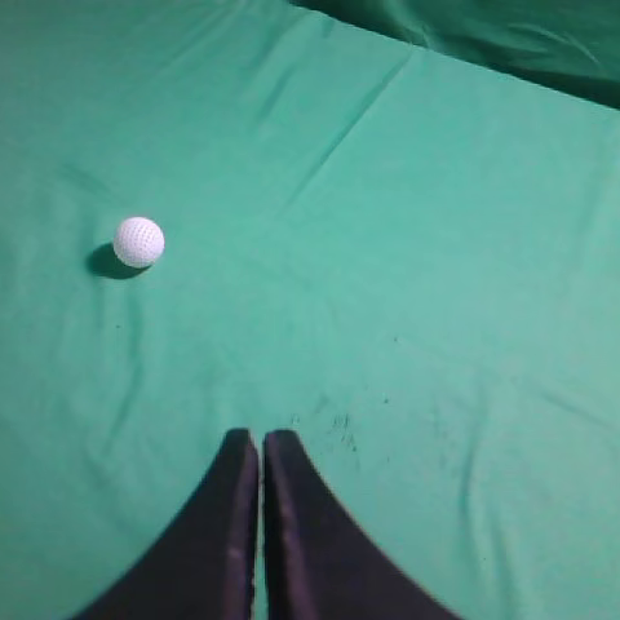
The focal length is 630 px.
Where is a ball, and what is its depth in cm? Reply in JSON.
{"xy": [138, 238], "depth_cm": 49.6}
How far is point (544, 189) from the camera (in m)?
0.58
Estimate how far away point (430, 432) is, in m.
0.43
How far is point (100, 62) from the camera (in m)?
0.70
